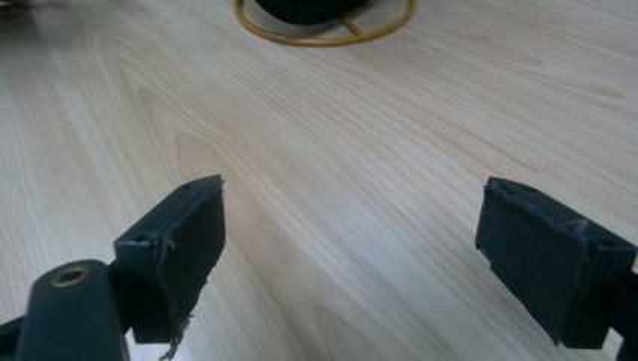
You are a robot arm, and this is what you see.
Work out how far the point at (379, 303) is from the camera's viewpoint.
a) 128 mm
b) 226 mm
a
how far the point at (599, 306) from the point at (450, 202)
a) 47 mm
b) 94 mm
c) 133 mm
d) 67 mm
b
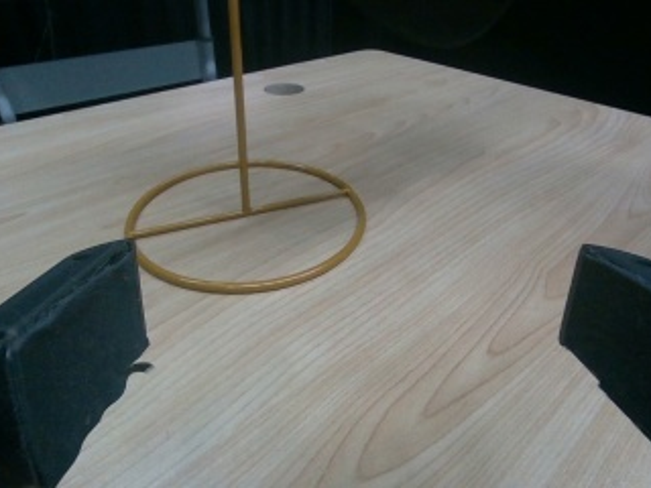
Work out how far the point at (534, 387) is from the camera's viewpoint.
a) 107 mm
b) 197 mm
b
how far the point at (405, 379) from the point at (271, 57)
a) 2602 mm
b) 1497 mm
a
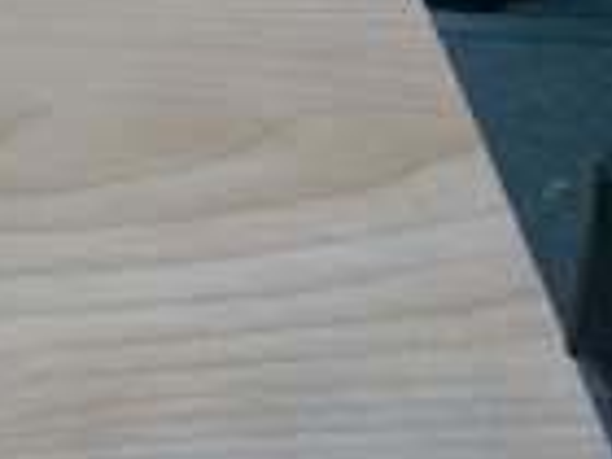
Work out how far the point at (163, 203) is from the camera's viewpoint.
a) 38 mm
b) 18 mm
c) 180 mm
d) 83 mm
c
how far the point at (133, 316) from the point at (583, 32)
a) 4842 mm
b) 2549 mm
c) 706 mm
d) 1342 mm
d
